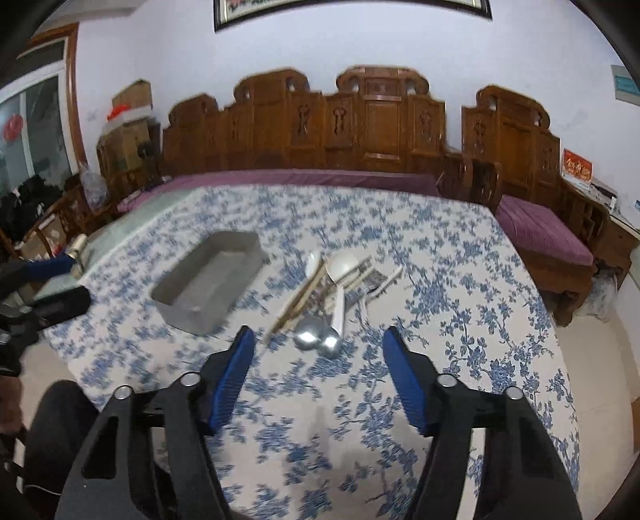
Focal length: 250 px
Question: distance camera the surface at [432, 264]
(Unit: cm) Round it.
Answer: 43 centimetres.

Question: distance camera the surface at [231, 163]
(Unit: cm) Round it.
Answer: 151 centimetres.

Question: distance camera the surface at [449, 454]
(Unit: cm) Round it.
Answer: 4 centimetres.

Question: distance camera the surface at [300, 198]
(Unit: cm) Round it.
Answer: 71 centimetres.

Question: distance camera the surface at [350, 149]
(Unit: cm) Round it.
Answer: 126 centimetres.

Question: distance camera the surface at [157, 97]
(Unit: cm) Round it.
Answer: 142 centimetres.

